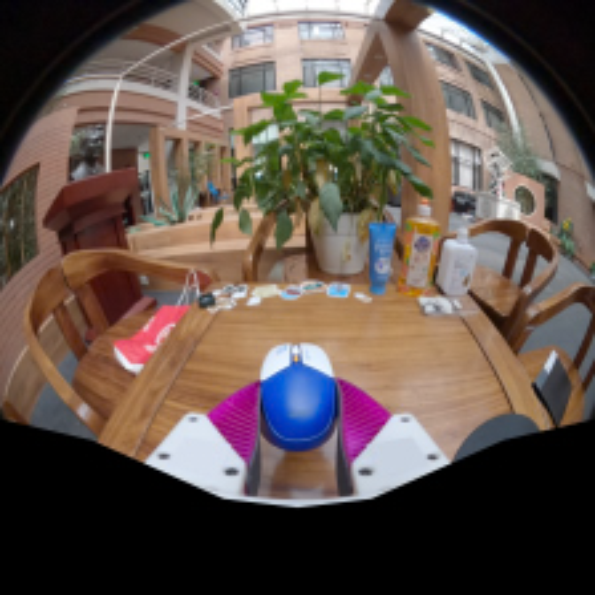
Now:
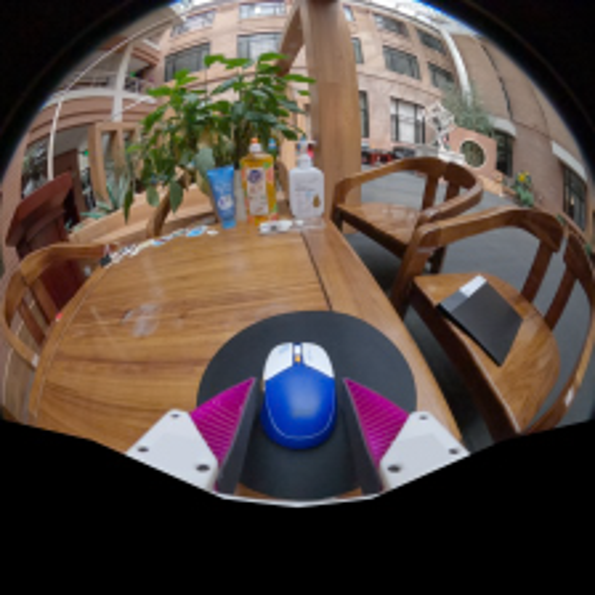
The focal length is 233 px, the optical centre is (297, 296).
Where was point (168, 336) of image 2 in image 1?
hidden
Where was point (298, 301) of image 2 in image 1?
[493, 405]
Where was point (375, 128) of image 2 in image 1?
hidden
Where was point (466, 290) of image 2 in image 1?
[547, 367]
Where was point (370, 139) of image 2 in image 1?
hidden
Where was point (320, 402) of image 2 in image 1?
moved
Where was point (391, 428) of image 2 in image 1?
on the gripper
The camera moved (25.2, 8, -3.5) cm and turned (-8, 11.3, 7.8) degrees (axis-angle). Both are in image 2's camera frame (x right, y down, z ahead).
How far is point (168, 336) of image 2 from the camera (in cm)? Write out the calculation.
Same point in image 1: hidden, so can't triangulate
Depth by eye ≈ 27.2 cm
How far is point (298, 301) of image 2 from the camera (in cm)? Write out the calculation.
Same point in image 1: (493, 405)
Lens distortion: too large to triangulate
Depth by eye ≈ 31.5 cm
